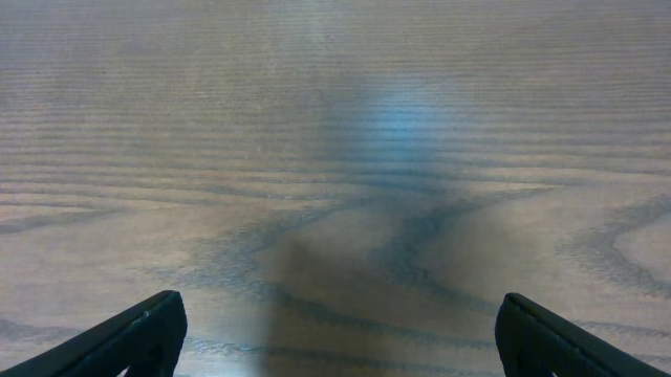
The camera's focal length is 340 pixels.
The camera is separated from the surface at (319, 152) by 207 mm.
Seen from the camera, the surface at (600, 23) lies at a depth of 240 mm.
Seen from the camera, the surface at (581, 282) lies at a depth of 174 mm.
Straight-line distance, the surface at (127, 49) to the surface at (433, 86): 218 mm.
The camera is separated from the surface at (408, 325) by 169 mm.
From the lens, the surface at (346, 273) is about 179 mm away.
